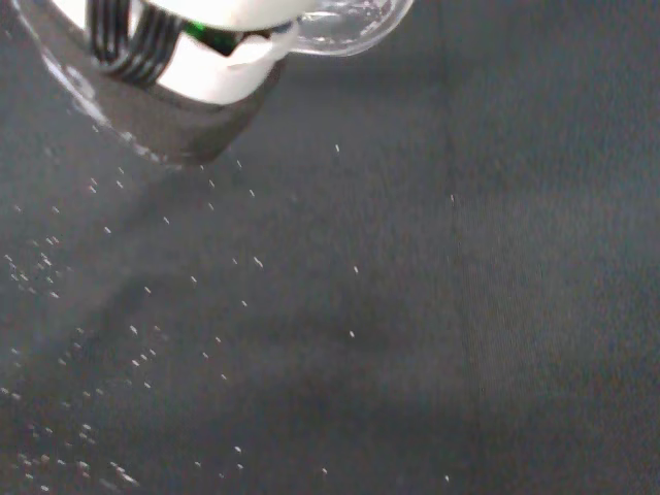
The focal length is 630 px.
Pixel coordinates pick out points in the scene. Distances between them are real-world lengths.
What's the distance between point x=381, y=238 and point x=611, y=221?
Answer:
78 mm
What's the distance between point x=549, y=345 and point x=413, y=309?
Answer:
43 mm
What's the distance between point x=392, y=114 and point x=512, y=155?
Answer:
50 mm
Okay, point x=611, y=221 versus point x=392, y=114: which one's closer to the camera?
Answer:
Point x=611, y=221
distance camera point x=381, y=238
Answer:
221 mm
